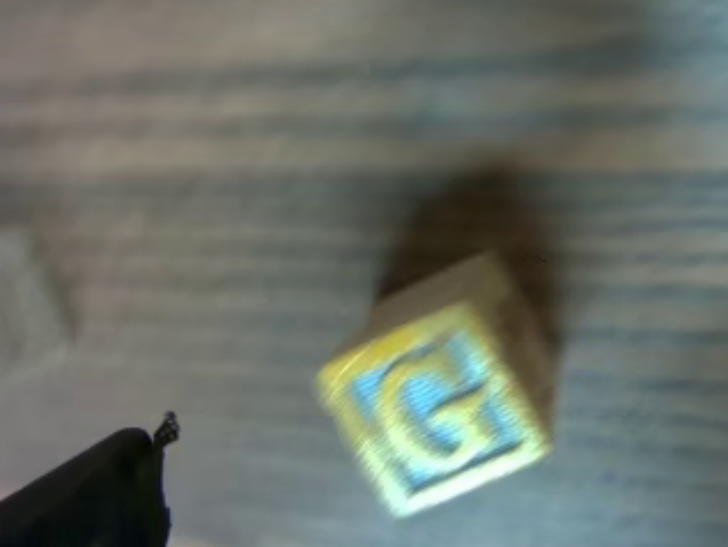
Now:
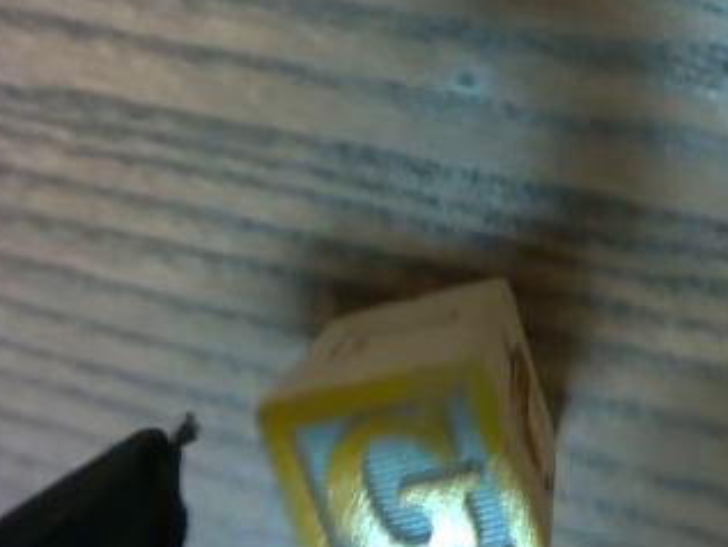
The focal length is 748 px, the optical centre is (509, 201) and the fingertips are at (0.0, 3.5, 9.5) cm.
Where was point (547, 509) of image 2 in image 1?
[548, 412]
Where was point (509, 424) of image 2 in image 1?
[501, 350]
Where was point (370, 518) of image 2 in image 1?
[415, 439]
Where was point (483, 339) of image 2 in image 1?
[475, 293]
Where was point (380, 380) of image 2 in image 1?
[401, 335]
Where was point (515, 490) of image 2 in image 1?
[514, 397]
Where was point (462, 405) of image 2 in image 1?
[463, 343]
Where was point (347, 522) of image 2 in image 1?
[401, 445]
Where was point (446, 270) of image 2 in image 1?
[451, 253]
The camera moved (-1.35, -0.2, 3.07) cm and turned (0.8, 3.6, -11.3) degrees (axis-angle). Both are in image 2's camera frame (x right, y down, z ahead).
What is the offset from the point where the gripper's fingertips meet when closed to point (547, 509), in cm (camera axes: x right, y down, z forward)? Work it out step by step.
Match in image 1: (548, 412)
Lens distortion: small
Without the rotation = (548, 412) rotated by (-0.8, -3.6, 11.3) degrees = (458, 422)
Parallax in x = 458 - 547 = -89 px
Pixels from centre = 458 - 509 = -51 px
Depth = (focal length · move right - pixels from centre · move ahead) / parallax = (748 · (-1.35) - (-51) · 3.07) / (-89) = (-1009.8 - (-156.57)) / (-89) = -853.23 / (-89) = 9.6 cm
Right of the camera = (x - centre x) · depth / focal length = (547 - 509) · 9.6 / 748 = 0.5 cm
Down from the camera = (y - centre y) · depth / focal length = (509 - 201) · 9.6 / 748 = 4.0 cm
Offset = (right, down, depth) - fingertips = (0.5, 4.0, 9.6) - (0.0, 3.5, 9.5) = (0.5, 0.5, 0.1) cm
Between the fingers? yes
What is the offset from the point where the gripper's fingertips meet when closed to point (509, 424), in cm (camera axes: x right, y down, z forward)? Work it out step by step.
Match in image 1: (501, 350)
Lens distortion: small
Without the rotation = (501, 350) rotated by (-0.8, -3.6, 11.3) degrees = (424, 352)
Parallax in x = 424 - 509 = -85 px
Pixels from centre = 424 - 509 = -85 px
Depth = (focal length · move right - pixels from centre · move ahead) / parallax = (748 · (-1.35) - (-85) · 3.07) / (-85) = (-1009.8 - (-260.95)) / (-85) = -748.85 / (-85) = 8.8 cm
Right of the camera = (x - centre x) · depth / focal length = (509 - 509) · 8.8 / 748 = 0.0 cm
Down from the camera = (y - centre y) · depth / focal length = (424 - 201) · 8.8 / 748 = 2.6 cm
Offset = (right, down, depth) - fingertips = (0.0, 2.6, 8.8) - (0.0, 3.5, 9.5) = (0.0, -0.9, -0.7) cm
Between the fingers? maybe
